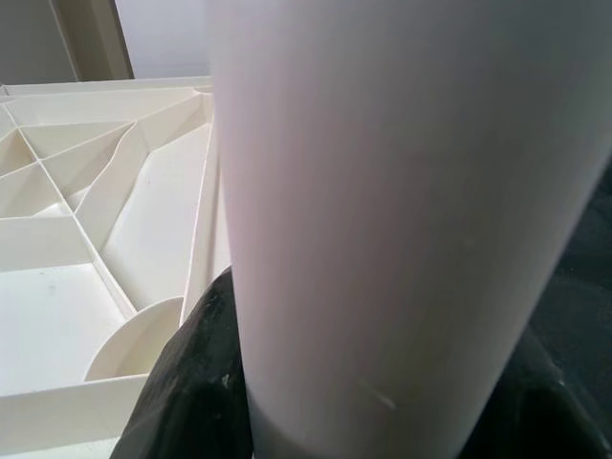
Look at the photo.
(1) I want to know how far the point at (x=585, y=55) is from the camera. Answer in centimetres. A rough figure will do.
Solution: 4 cm
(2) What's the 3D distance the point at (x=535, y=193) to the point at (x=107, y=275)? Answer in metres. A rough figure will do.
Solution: 0.20 m
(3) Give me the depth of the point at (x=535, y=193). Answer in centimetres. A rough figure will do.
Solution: 5 cm
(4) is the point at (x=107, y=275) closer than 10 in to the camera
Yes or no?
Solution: Yes
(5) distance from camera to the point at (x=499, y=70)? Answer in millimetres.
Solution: 39 mm
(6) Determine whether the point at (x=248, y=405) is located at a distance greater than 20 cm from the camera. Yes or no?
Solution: No
